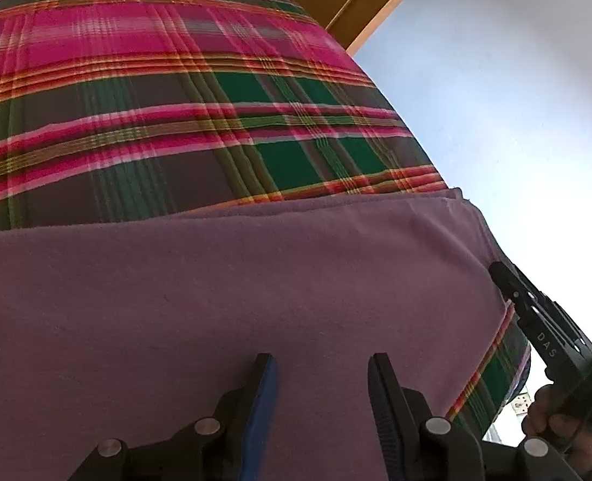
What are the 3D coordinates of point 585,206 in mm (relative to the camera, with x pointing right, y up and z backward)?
(861, 129, -729)

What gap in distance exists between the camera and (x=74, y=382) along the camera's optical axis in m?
0.10

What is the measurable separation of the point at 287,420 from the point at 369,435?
1.77 inches

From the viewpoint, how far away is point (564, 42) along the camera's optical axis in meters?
0.63

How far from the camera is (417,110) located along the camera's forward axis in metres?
1.14

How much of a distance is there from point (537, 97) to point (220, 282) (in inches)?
43.15

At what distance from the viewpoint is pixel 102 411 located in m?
0.10

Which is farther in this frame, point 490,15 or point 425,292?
point 490,15

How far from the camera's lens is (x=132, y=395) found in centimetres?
11.4

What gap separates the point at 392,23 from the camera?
1098mm

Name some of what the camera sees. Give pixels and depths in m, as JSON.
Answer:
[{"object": "purple fleece garment", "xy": [193, 302], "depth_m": 0.142}]

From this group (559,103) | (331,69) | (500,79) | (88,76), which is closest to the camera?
(88,76)

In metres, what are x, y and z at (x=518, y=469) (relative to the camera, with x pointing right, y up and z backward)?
(0.053, -0.055, -0.053)

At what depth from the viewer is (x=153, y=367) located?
12.4 cm

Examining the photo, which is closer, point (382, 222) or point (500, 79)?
point (382, 222)

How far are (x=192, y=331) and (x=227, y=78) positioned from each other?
0.19 m

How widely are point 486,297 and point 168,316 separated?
0.853 feet

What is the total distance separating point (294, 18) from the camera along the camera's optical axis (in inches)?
14.71
